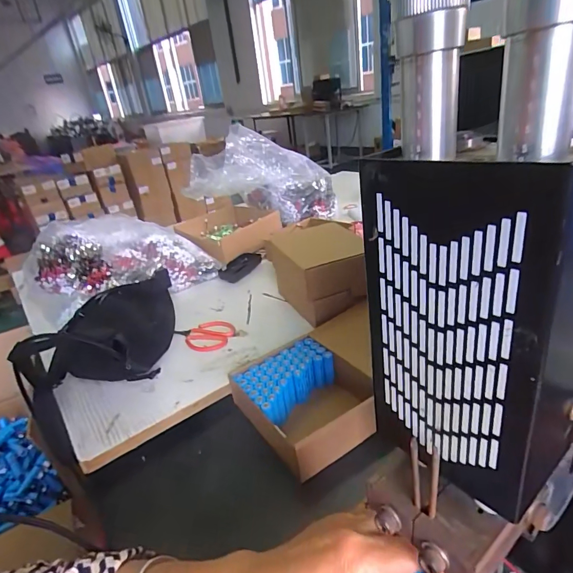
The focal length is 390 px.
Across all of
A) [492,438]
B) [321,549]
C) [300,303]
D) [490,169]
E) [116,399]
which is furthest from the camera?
[300,303]

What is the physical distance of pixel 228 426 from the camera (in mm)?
502

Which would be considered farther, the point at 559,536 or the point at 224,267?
the point at 224,267

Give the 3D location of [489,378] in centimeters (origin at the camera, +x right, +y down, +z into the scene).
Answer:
(6.6, 3.0, 12.8)

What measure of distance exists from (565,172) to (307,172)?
3.161 feet

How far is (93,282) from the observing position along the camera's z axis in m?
0.735

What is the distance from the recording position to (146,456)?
0.476 m

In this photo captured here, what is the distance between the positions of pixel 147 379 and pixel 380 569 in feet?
1.399

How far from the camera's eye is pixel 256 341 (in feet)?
2.007

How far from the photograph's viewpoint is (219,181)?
35.40 inches

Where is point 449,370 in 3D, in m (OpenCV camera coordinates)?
(0.058, 0.030, 0.140)

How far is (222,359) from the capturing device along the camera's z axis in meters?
0.571

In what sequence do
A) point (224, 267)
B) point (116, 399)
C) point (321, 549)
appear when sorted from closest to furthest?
point (321, 549) < point (116, 399) < point (224, 267)

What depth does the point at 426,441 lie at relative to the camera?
0.165 meters

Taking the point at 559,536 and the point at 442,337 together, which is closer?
the point at 442,337

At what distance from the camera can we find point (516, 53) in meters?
0.097

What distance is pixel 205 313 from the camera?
69.4 centimetres

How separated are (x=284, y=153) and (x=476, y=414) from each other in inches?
36.32

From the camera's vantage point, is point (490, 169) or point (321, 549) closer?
point (490, 169)

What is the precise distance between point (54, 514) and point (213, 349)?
0.326 meters

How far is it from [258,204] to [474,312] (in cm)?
92.7

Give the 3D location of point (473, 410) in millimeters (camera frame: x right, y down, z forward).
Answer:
(66, 44, 138)

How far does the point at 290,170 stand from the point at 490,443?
885 mm
